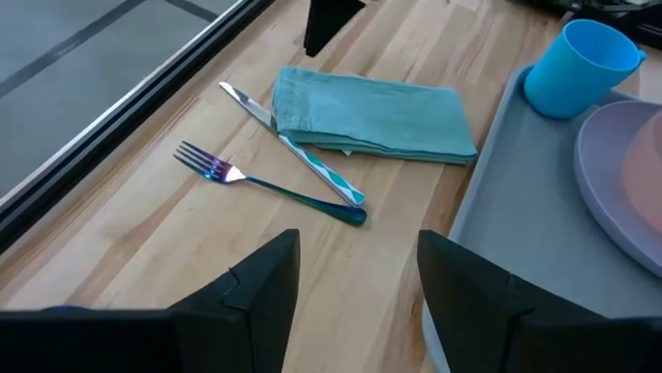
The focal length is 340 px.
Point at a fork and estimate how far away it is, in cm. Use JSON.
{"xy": [210, 166], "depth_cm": 35.4}
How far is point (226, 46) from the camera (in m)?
0.447
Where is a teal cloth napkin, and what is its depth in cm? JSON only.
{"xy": [341, 113], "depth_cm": 40.7}
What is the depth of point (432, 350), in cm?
27.5
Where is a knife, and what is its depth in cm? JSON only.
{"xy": [350, 193], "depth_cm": 34.8}
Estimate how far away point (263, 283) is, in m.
0.069
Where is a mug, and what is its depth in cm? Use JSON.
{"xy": [605, 57], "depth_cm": 40.7}
